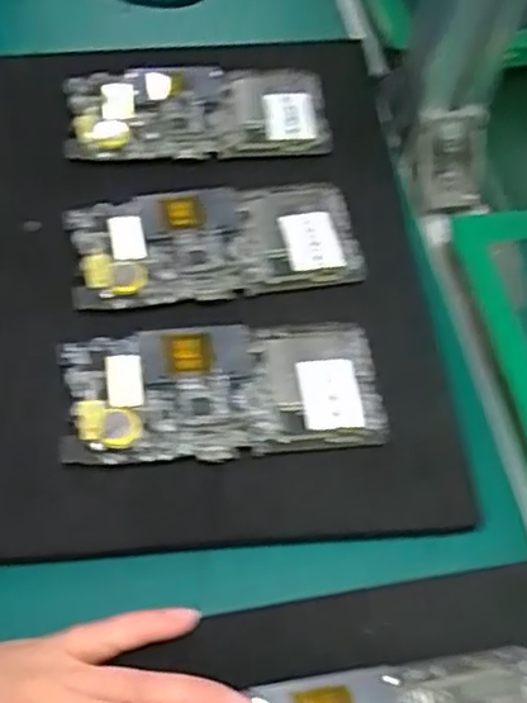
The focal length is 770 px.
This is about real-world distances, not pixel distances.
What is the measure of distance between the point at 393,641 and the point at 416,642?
0.010 metres

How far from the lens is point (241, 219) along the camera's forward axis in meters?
0.447

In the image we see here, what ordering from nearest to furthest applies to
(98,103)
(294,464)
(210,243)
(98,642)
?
(98,642) < (294,464) < (210,243) < (98,103)

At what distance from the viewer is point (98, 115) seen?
0.479 metres

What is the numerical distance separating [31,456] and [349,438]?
15.5 cm

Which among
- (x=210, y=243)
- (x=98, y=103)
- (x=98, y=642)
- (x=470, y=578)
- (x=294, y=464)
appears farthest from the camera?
(x=98, y=103)

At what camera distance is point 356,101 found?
0.517 metres

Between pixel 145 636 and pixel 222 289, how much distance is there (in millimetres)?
196

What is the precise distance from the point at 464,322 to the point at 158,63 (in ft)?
0.823

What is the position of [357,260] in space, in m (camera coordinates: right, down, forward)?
(0.050, -0.047, 0.442)

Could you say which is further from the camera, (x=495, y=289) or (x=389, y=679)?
(x=495, y=289)

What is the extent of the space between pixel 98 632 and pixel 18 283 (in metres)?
0.206

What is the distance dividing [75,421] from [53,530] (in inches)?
2.19

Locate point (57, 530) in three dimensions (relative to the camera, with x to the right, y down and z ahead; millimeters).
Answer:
(-95, 82, 339)

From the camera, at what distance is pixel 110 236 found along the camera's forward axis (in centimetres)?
42.8

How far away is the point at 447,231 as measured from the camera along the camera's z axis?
46.8cm

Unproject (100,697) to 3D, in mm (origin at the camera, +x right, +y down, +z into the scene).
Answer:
(-59, 126, 262)

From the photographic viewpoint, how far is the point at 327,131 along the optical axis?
0.490m

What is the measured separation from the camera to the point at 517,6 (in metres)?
0.431

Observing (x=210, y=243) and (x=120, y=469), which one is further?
(x=210, y=243)

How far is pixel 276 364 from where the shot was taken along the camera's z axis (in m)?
0.398

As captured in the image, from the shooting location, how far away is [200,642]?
0.296 meters

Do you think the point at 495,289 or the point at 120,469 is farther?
the point at 495,289
